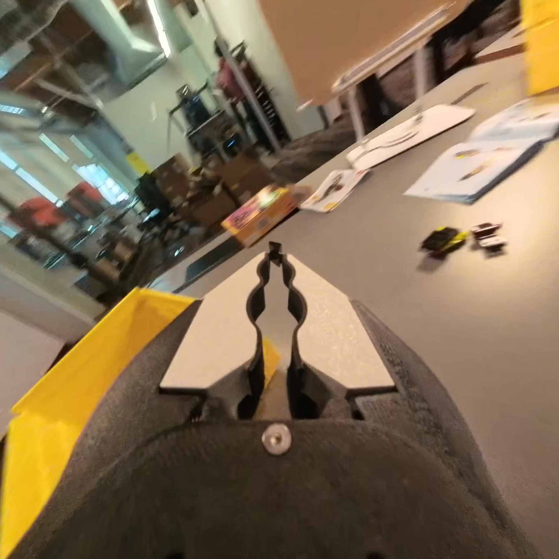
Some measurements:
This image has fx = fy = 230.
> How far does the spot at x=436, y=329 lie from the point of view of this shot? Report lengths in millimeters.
Around 215 mm.
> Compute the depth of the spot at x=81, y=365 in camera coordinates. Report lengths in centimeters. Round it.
Around 35 cm.
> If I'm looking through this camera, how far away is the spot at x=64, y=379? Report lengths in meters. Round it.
Around 0.34 m.
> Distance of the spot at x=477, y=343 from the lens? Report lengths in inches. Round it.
Around 8 in.
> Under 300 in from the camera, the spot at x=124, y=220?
Yes.
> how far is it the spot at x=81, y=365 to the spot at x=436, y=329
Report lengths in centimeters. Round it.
Around 47 cm.
